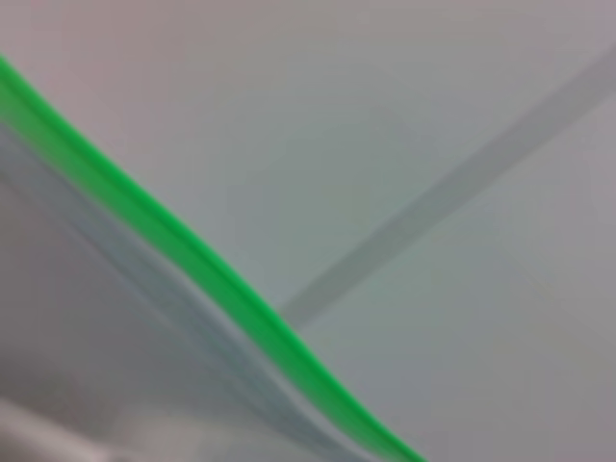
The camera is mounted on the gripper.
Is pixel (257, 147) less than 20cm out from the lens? no
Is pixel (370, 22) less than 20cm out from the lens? no
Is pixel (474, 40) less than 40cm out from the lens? yes
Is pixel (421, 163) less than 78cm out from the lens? yes
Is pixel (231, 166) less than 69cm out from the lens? yes
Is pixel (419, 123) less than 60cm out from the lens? yes
